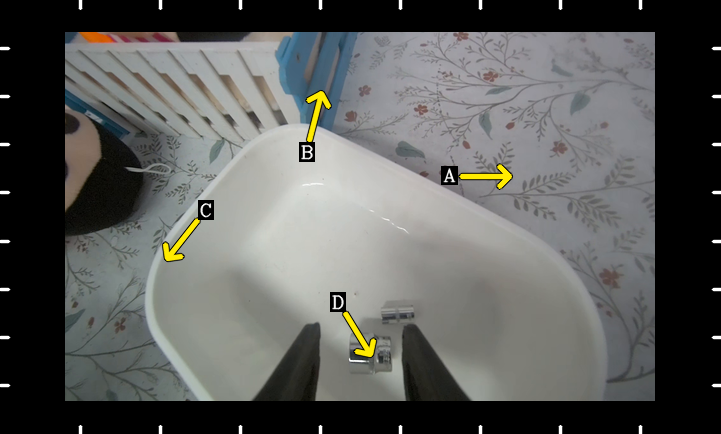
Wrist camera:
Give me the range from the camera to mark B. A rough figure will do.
21 centimeters
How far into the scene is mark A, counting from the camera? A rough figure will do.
21 centimeters
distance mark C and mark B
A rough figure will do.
18 centimeters
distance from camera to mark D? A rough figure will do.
16 centimeters
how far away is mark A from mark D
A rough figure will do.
19 centimeters
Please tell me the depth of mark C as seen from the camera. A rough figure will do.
15 centimeters
